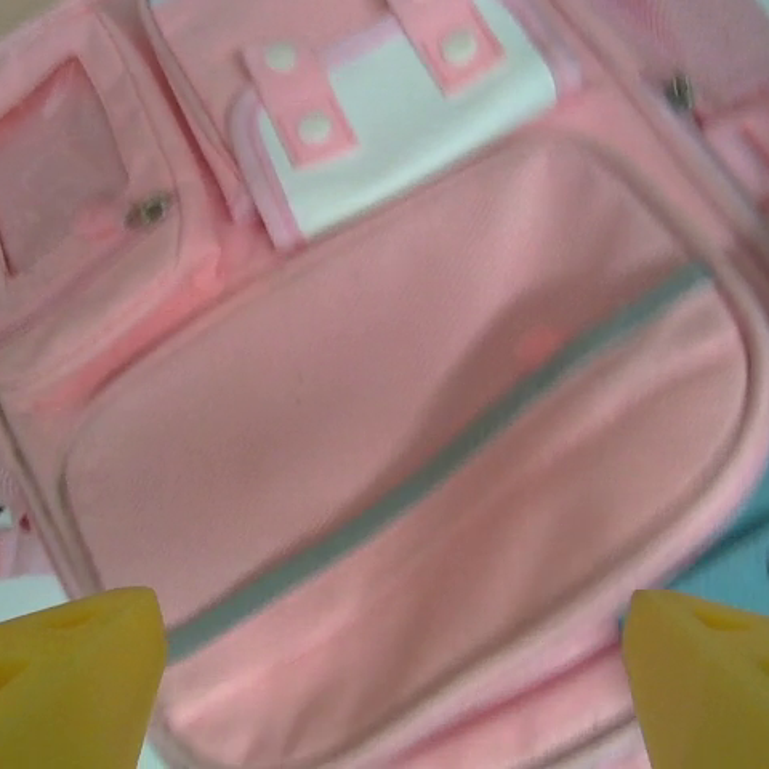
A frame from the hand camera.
1. Tell me if the backpack at (350, 321) is further right than the fingers.
A) Yes
B) No
B
2. What's the remaining forward stroke to the backpack at (350, 321)?
A) 7.2cm
B) 12.3cm
B
